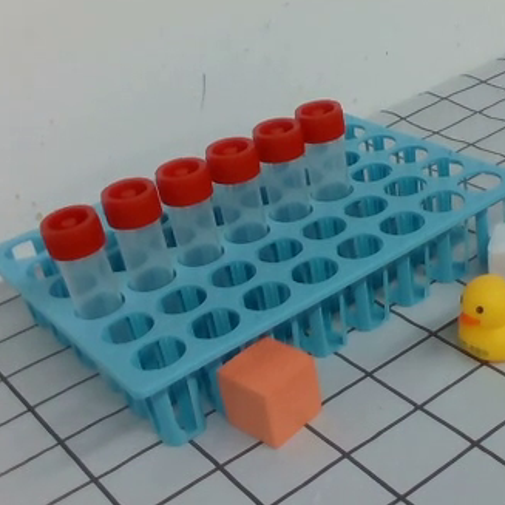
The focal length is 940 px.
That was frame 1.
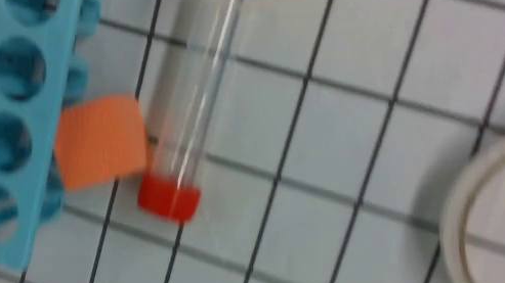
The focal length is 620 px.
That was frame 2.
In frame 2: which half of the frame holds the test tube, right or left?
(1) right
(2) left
(2)
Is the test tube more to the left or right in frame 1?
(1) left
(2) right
(1)
